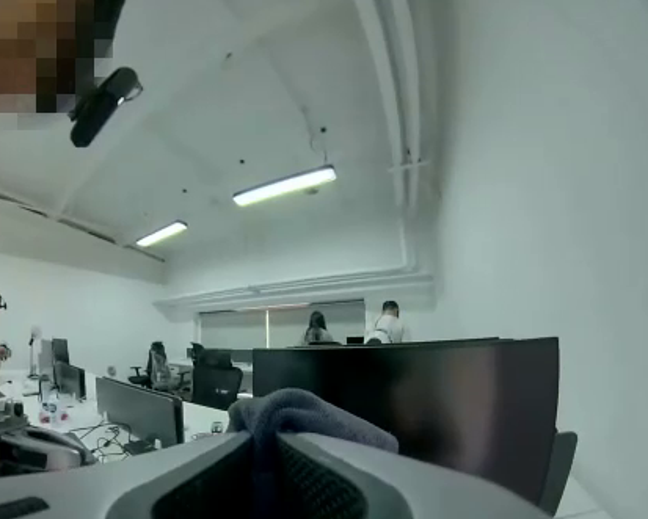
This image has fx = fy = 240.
Prompt: Give me the depth of the spot at (429, 455).
Response: 33 cm.

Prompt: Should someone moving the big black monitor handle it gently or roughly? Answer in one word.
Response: Gently

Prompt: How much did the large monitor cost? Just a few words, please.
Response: Can't tell from the photo

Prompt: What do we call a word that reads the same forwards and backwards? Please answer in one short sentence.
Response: It is called a palindrome.

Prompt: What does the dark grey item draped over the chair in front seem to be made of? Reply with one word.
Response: Fabric

Prompt: Guess how far the spot at (148, 129) is from the lens.
Response: 202 cm.

